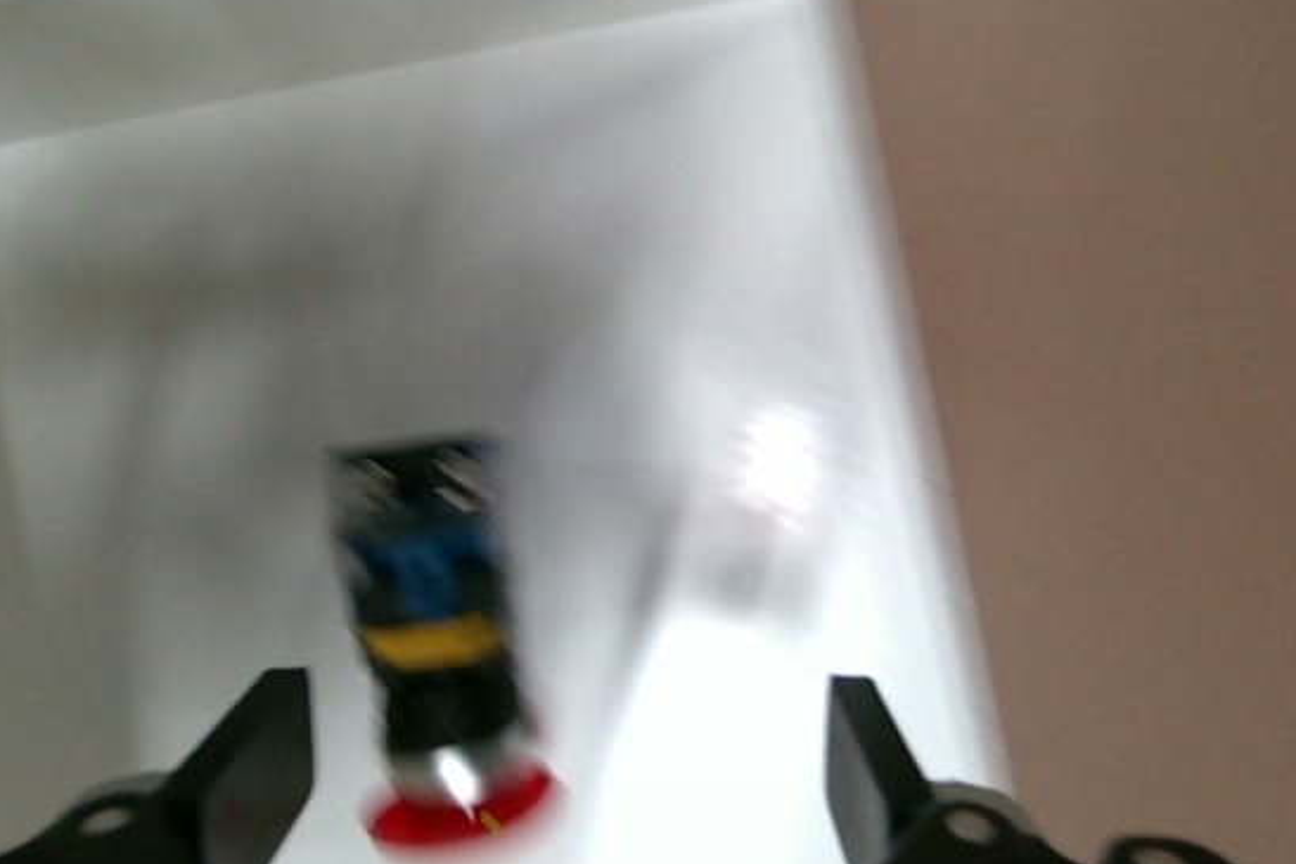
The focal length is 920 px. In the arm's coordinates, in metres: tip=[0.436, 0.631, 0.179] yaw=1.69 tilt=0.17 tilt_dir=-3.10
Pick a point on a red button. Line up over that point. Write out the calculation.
Red button: pixel (430, 820)
Where the gripper would land: (588, 633)
Offset right in the picture ≈ -0.034 m
Offset up in the picture ≈ -0.034 m
Picture right, in the arm's axes = (cos(yaw), sin(yaw)) = (cos(1.69), sin(1.69)) = (-0.119, 0.993)
Picture up, in the arm's axes = (-sin(yaw), cos(yaw)) = (-0.993, -0.119)
Move = offset right × picture right + offset up × picture up = -0.034 × (-0.119, 0.993) + (-0.034) × (-0.993, -0.119) = (0.038, -0.030) m
Goal = tip + move = (0.436, 0.631) + (0.038, -0.030) = (0.474, 0.601) m
Length of the move = √(0.038² + (-0.030)²) = 0.048 m
Lined up already (within 0.02 m)? 0.048 ≥ 0.02, so no
